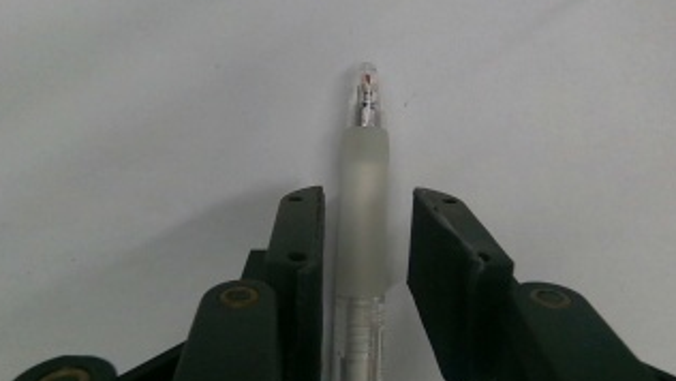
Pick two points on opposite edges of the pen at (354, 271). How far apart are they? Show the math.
Real size ~ 1.0 cm
Edges: (337, 271), (386, 273)
Size in the image = sqrt((386 - 337)**2 + (273 - 271)**2) = 49 px
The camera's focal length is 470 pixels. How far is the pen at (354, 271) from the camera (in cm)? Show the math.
Distance from the camera = focal length * real size / size in the image = 470 * 1.0 / 49 = 9.6 cm
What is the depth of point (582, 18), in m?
0.126
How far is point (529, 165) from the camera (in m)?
0.123
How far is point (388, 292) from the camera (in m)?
0.111
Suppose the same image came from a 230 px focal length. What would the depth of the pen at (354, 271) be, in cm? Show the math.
Distance from the camera = focal length * real size / size in the image = 230 * 1.0 / 49 = 4.7 cm
